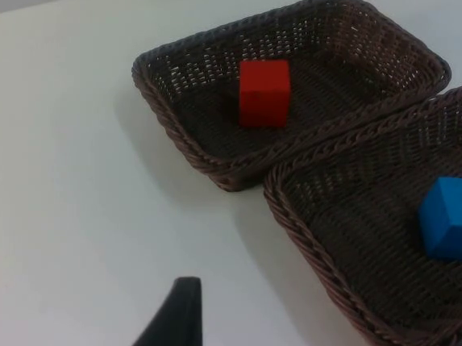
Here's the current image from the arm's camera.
Q1. If something is placed just left of the red cube at x=265, y=88 in the picture, is it on the side of the red cube at x=265, y=88 that faces the blue cube at x=443, y=213?
A1. no

Q2. If the image is covered over from the bottom upward, is the red cube at x=265, y=88 hidden before the blue cube at x=443, y=213?
A2. no

Q3. If a divider is placed between the blue cube at x=443, y=213 and the red cube at x=265, y=88, on which side of it in the image does the blue cube at x=443, y=213 end up, left or right?
A3. right

